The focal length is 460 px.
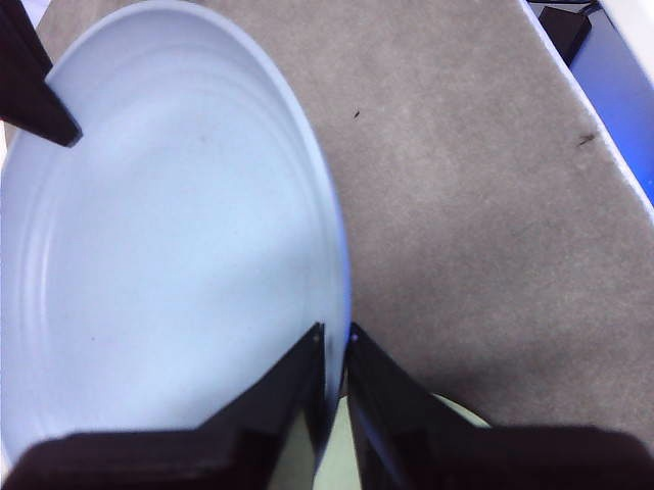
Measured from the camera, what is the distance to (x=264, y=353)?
0.15m

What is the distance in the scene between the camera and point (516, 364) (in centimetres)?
27.9

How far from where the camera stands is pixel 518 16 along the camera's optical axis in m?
0.28

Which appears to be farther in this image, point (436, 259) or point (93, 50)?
point (436, 259)

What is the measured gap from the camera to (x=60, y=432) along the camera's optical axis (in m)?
0.19

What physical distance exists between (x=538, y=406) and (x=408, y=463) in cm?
23.4

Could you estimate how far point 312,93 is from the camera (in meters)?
0.39

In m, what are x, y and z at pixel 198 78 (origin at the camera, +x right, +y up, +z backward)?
(-0.049, 0.060, -0.166)

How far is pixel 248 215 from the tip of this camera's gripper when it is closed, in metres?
0.05

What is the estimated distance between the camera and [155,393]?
179 mm

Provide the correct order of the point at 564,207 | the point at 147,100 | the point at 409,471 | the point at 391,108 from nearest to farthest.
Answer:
the point at 409,471 → the point at 147,100 → the point at 564,207 → the point at 391,108

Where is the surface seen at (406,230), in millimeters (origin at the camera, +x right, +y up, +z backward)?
(50, 11, -327)

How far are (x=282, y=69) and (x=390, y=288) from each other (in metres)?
0.22

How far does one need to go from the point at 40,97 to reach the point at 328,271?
0.13 meters

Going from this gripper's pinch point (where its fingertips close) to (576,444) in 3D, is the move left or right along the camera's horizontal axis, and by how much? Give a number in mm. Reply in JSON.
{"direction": "right", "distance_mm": 29}

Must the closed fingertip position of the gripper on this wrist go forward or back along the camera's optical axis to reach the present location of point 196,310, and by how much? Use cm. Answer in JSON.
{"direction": "forward", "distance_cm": 3.8}

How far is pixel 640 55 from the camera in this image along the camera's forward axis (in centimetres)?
25.3

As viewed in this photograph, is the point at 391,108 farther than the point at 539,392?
Yes

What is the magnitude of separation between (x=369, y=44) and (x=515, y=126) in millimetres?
134

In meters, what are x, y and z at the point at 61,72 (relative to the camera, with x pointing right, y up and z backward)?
(-0.101, 0.064, -0.173)

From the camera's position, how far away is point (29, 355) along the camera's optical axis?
20.4cm

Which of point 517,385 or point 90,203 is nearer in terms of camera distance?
point 90,203

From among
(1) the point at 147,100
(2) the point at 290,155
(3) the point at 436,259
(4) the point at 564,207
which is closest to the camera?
(2) the point at 290,155

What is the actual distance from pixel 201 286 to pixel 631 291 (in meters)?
0.22

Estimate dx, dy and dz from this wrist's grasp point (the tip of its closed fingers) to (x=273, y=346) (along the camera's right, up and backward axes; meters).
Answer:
(-0.020, -0.006, -0.020)

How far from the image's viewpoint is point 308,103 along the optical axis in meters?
0.39

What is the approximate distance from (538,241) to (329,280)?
183 mm
